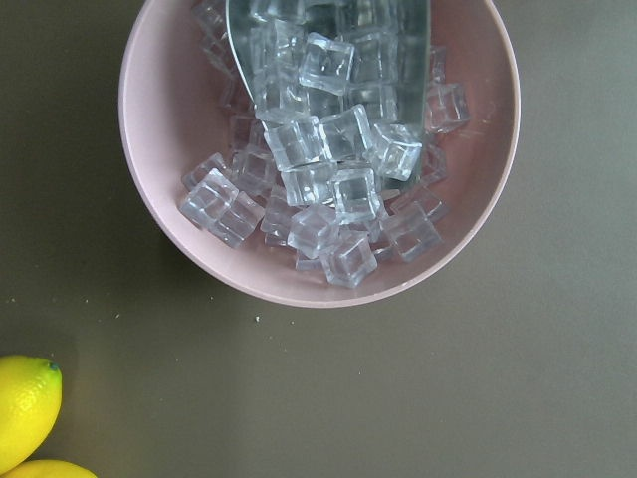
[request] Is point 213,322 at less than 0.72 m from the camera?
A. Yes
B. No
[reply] A. Yes
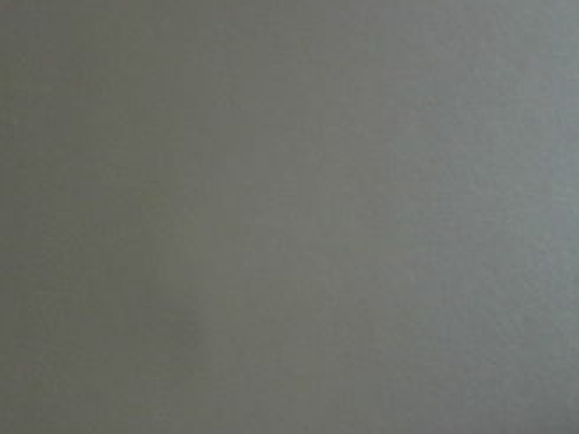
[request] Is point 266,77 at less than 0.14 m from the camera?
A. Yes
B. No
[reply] B. No
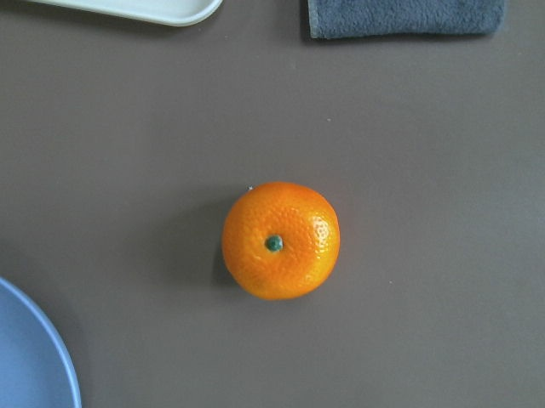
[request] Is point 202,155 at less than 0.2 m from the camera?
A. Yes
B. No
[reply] B. No
